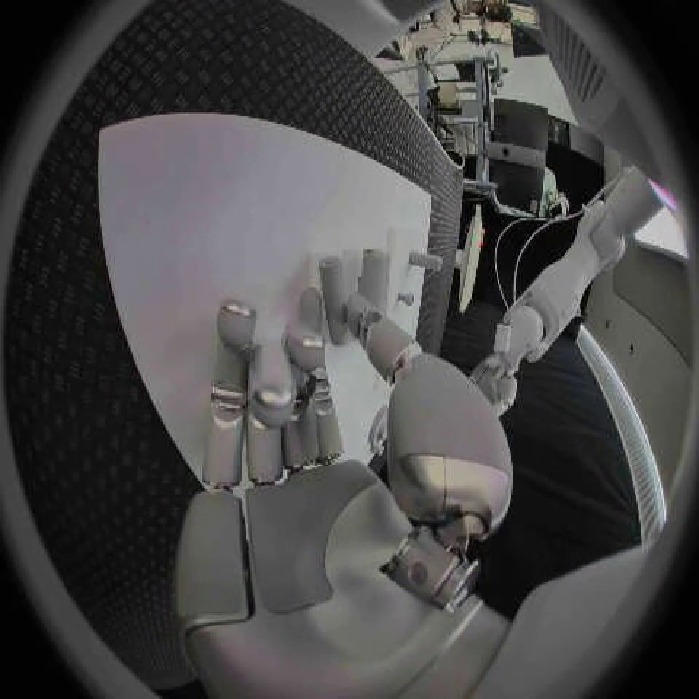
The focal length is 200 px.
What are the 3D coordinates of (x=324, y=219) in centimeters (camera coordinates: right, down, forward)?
(-1.5, -7.7, 13.3)

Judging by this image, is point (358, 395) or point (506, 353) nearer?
point (358, 395)

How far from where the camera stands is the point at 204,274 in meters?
0.08

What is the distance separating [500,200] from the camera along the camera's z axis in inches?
32.22

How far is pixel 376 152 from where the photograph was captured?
0.16m

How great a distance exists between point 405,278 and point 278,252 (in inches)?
8.07

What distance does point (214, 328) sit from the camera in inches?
3.73

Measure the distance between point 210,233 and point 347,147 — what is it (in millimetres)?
123

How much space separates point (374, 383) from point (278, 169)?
0.24 m

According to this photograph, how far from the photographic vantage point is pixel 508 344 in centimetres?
34.7

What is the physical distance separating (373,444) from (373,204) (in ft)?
0.97

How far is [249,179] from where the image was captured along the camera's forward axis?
0.279 ft

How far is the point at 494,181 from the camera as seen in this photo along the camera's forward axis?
795mm

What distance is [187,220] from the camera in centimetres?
6.8

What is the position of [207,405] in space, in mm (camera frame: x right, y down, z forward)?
(-83, 28, 100)

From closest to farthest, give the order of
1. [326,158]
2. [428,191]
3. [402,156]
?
[326,158] → [402,156] → [428,191]

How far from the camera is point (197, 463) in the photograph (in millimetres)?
98

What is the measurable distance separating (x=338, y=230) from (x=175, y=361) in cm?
13.5

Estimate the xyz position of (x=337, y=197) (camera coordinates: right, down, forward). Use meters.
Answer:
(-0.006, -0.096, 0.137)

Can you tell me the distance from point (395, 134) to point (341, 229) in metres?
0.14

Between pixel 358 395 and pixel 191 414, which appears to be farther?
pixel 358 395

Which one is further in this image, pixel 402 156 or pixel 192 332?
pixel 402 156

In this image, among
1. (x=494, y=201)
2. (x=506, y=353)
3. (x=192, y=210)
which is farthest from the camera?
(x=494, y=201)
